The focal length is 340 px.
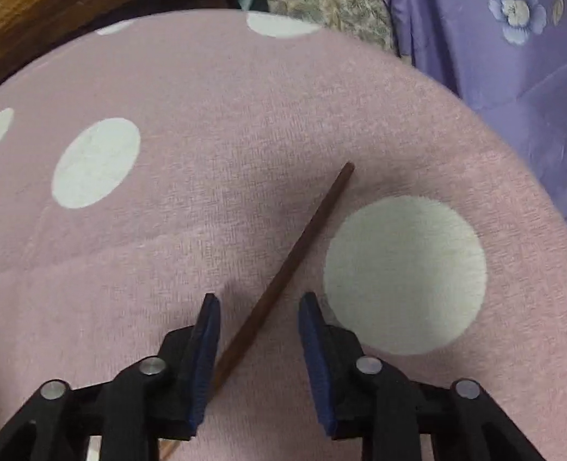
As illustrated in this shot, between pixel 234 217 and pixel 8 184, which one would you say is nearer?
pixel 234 217

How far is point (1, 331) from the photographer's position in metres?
0.146

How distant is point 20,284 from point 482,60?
0.641 m

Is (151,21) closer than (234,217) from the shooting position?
No

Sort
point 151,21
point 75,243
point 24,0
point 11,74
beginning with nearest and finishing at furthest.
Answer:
point 75,243
point 151,21
point 24,0
point 11,74

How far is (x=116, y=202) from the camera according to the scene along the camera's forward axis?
6.58 inches

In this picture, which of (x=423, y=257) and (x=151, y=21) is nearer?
(x=423, y=257)

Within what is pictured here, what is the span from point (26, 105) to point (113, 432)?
1.067 feet

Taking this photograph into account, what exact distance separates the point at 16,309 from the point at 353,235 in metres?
0.196

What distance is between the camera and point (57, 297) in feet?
0.490

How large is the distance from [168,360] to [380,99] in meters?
0.160

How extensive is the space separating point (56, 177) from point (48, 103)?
0.103m

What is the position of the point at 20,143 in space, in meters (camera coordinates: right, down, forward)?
(-0.221, -0.072, 0.211)

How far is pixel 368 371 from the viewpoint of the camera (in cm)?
7.9

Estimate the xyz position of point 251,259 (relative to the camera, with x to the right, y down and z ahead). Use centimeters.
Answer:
(-1.4, 1.2, 14.3)

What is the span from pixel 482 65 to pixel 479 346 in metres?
0.511

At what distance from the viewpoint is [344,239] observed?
0.461 ft

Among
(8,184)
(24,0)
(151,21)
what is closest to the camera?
(8,184)

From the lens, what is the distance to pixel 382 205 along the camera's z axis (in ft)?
0.473

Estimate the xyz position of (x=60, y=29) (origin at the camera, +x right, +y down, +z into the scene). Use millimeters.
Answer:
(-325, -297, 346)

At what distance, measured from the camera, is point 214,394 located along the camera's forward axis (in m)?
0.122

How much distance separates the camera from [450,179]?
5.66 inches

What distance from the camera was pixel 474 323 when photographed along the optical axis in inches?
4.64
